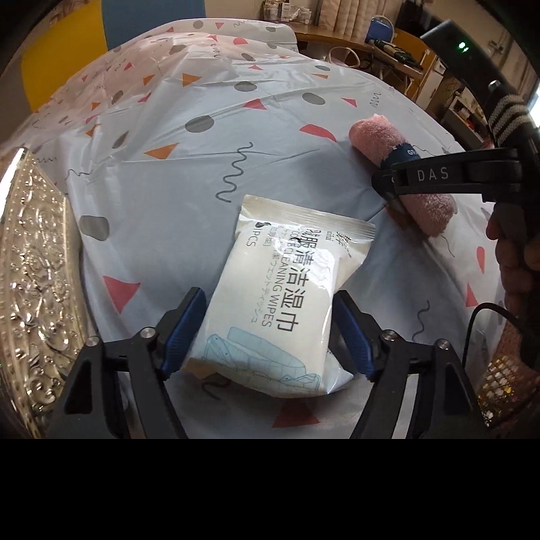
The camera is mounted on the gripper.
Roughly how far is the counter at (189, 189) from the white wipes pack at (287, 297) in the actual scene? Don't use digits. eleven centimetres
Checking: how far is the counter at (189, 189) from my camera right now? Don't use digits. fifteen centimetres
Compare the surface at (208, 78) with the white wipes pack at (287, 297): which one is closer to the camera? the white wipes pack at (287, 297)
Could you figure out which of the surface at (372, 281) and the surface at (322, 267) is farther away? the surface at (372, 281)
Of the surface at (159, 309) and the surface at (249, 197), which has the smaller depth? the surface at (159, 309)
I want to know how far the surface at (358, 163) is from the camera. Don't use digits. eighteen centimetres
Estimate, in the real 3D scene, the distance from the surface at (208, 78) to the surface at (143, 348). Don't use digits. thirty-one centimetres
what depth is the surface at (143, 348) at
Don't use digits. six centimetres
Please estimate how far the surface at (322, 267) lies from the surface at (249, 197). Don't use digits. seven centimetres
